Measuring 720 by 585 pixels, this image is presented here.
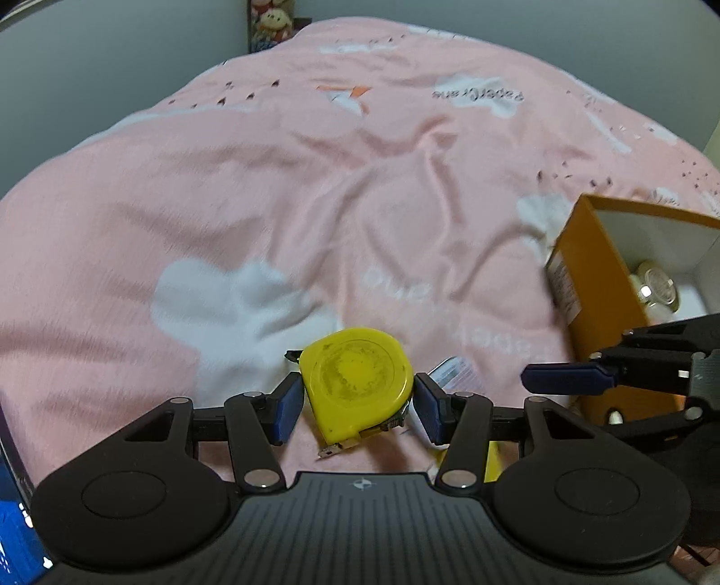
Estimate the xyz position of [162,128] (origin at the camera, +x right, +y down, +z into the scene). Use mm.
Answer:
(-141, -121, 184)

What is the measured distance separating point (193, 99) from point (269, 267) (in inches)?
13.65

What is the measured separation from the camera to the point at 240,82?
0.42 metres

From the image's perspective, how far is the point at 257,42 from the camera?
1.50 metres

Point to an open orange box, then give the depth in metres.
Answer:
(581, 279), 0.249 metres

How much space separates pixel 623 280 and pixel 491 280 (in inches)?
4.51

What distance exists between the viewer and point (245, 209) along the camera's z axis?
192 mm

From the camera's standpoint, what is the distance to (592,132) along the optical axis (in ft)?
1.58

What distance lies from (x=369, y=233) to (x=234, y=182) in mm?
111

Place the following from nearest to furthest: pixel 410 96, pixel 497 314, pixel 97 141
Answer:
pixel 97 141 → pixel 497 314 → pixel 410 96

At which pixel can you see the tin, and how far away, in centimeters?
(455, 374), 21.7 centimeters

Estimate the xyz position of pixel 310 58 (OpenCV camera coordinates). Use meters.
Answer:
(-0.096, -0.455, 0.506)

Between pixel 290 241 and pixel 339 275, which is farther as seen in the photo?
pixel 339 275

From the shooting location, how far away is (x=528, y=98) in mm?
479

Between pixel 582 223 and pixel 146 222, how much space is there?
317 mm

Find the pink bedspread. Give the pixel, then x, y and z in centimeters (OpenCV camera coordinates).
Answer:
(315, 203), at (-3.5, -7.3, 24.3)

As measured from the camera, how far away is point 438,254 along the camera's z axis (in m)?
0.28

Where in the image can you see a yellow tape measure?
(356, 383)

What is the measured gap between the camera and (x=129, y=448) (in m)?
0.06

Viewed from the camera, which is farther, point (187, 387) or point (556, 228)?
point (556, 228)

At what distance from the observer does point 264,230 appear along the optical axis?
197 mm
